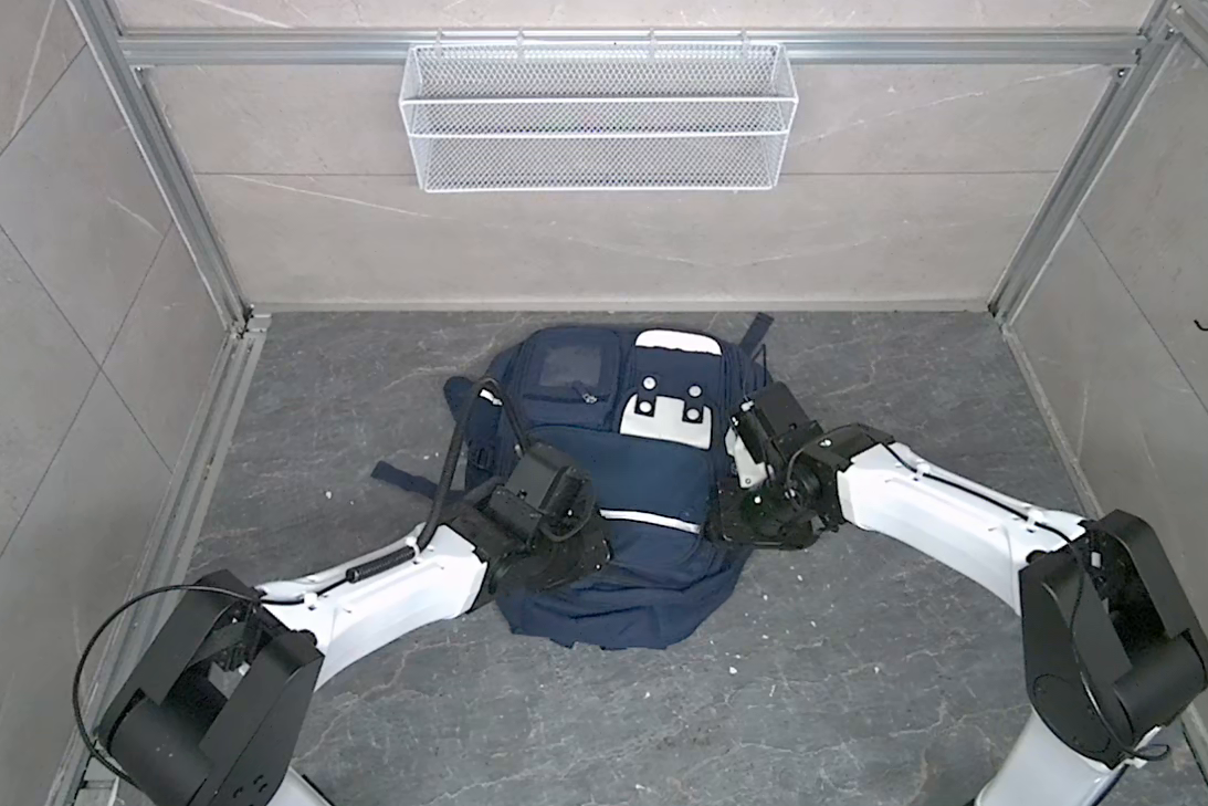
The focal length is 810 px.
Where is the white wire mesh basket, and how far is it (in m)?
(685, 126), 0.897 m
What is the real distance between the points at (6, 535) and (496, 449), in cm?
51.1
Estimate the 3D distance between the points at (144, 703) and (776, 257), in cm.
98.3
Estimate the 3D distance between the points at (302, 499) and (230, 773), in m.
0.61
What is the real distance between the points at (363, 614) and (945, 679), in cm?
67.3
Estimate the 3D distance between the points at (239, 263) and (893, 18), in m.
0.95
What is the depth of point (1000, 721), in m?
0.85
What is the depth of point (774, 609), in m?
0.93
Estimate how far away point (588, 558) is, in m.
0.79
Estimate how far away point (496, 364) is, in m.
1.12
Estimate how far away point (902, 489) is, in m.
0.61
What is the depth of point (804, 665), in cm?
88.7
